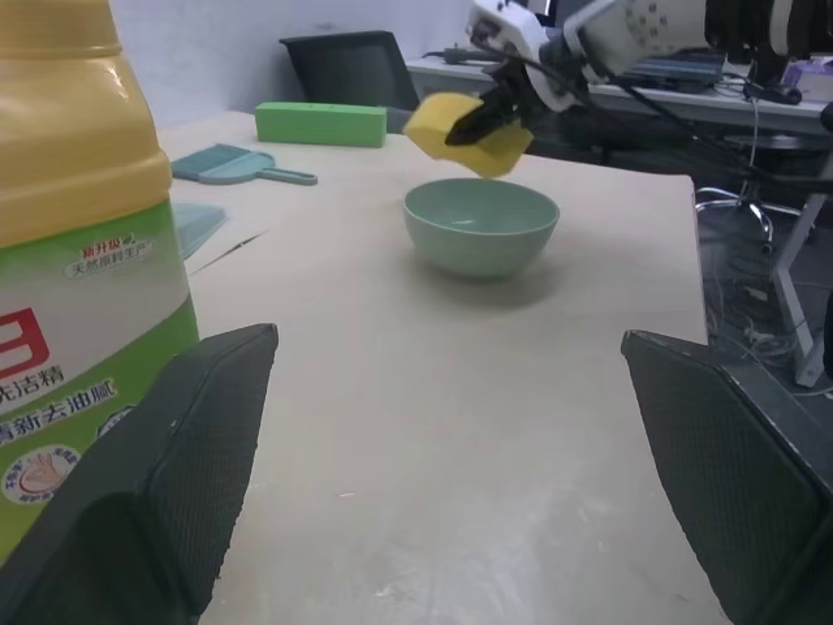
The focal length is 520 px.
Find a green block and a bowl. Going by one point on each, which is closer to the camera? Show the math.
Green block: pixel (284, 123), depth: about 74.3 cm
Bowl: pixel (473, 240), depth: about 37.3 cm
Compare the depths: 37.3 < 74.3
Closer to the camera: bowl
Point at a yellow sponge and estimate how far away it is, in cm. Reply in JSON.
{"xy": [492, 156], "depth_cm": 48.6}
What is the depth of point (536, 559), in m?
0.222
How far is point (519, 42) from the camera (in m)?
0.407
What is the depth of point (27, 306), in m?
0.136
